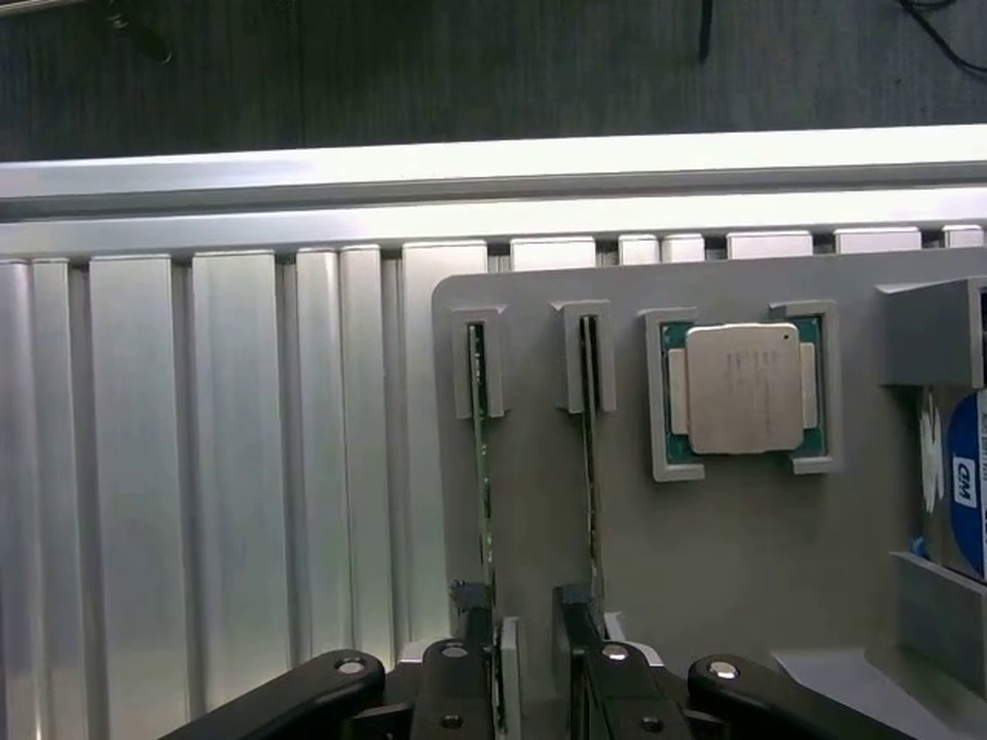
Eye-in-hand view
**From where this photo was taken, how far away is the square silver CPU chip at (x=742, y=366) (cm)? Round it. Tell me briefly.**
Along the camera's viewing axis, the square silver CPU chip at (x=742, y=366) is 20 centimetres out.

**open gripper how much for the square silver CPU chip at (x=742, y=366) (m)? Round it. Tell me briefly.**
The width across the square silver CPU chip at (x=742, y=366) works out to 0.04 metres.

